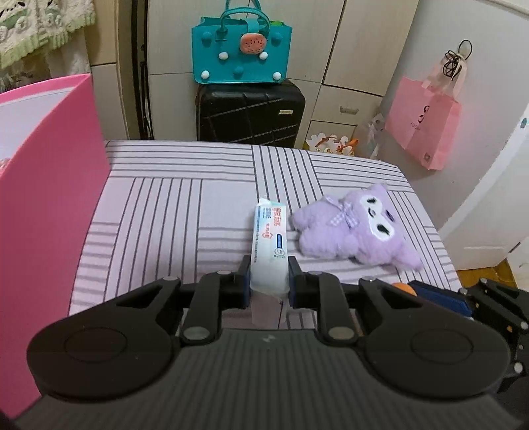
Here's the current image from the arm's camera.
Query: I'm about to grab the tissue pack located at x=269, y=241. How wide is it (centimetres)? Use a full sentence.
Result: The width of the tissue pack located at x=269, y=241 is 2.2 centimetres.
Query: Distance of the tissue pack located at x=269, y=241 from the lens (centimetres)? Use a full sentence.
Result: The distance from the camera to the tissue pack located at x=269, y=241 is 15.8 centimetres.
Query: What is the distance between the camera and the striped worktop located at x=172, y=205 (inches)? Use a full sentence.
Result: The camera is separated from the striped worktop located at x=172, y=205 by 8.4 inches.
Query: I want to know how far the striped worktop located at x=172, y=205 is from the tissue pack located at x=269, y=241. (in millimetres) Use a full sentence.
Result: Between the striped worktop located at x=172, y=205 and the tissue pack located at x=269, y=241, the distance is 107 millimetres.
